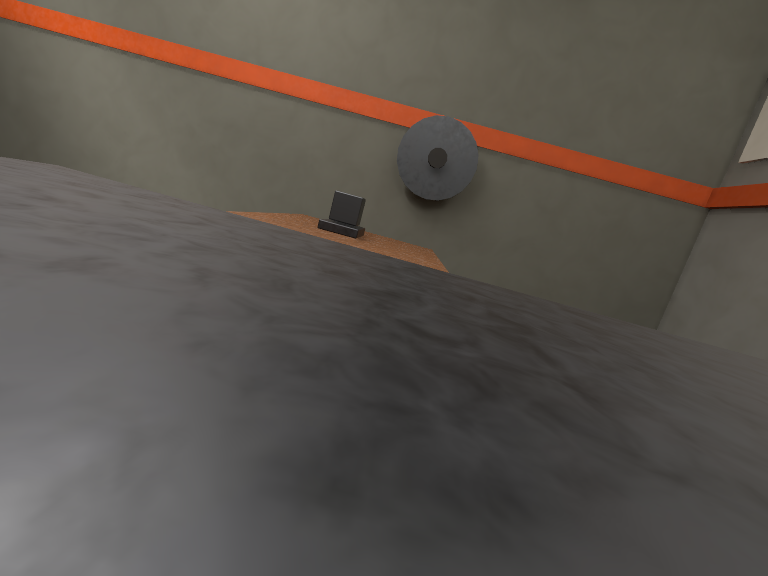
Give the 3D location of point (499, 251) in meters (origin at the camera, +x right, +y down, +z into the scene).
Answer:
(1.282, -0.405, 4.068)

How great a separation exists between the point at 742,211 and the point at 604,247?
1.15m

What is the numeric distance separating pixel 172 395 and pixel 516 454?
158 millimetres

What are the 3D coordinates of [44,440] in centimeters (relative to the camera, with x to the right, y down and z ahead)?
(-10.6, 4.7, 11.4)

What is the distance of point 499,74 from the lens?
3.74 metres

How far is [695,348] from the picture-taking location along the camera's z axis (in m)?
0.70

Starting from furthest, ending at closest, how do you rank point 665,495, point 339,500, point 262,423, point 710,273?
point 710,273 → point 665,495 → point 262,423 → point 339,500

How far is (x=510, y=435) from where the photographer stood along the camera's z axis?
0.19 m

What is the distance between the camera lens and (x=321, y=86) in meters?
3.85

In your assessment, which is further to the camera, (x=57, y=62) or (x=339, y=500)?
(x=57, y=62)

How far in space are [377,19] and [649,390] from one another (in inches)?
173.39

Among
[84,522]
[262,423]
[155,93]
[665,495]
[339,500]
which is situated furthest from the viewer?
[155,93]

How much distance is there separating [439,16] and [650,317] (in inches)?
154.29

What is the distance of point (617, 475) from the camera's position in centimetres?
18.3

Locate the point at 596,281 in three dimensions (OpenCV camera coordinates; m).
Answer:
(2.355, -0.072, 4.061)

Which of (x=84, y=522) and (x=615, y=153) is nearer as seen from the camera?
(x=84, y=522)

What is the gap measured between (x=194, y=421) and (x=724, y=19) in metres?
5.43

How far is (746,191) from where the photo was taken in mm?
3396

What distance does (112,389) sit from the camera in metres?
0.14

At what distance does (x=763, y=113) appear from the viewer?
347.9 cm

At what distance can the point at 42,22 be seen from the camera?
12.826ft

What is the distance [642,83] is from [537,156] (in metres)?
1.20
